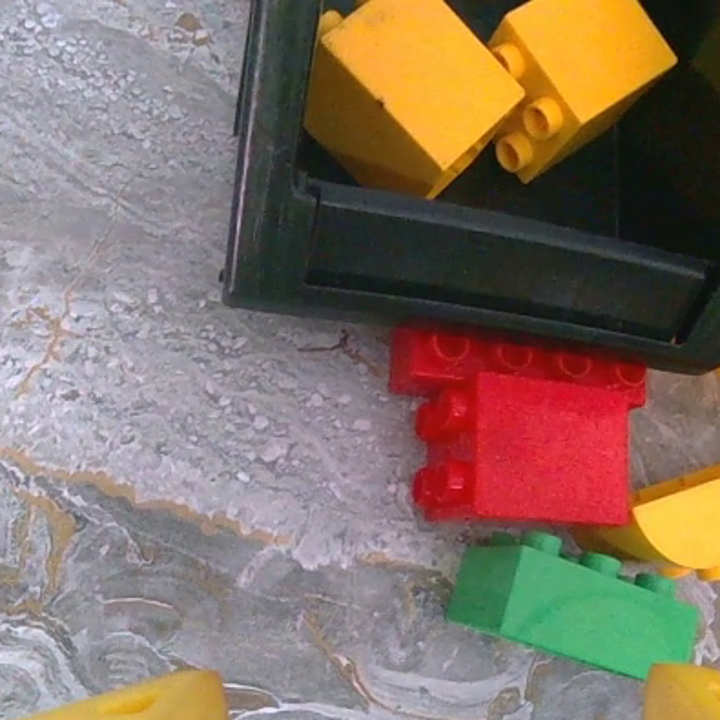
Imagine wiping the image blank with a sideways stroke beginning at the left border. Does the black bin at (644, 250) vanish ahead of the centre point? no
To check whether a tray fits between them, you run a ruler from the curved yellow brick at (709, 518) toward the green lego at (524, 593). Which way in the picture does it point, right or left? left
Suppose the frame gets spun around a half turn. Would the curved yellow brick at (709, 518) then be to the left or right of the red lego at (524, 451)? left
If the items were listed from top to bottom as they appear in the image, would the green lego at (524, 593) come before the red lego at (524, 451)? no
